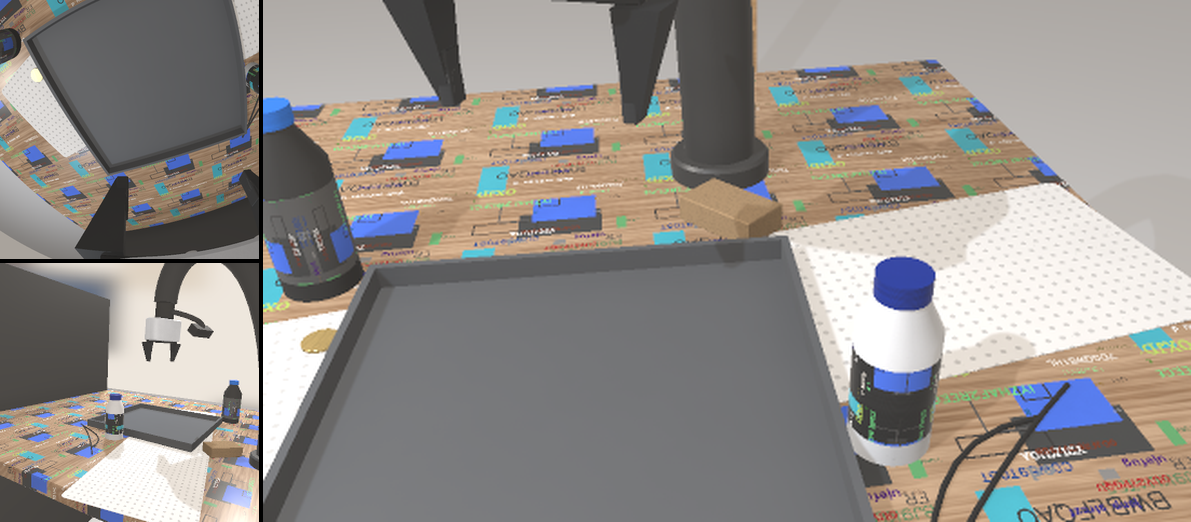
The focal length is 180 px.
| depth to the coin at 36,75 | 10 inches |
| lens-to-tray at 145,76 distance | 10 inches |
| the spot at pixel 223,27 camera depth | 8 inches |
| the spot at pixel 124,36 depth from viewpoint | 9 inches |
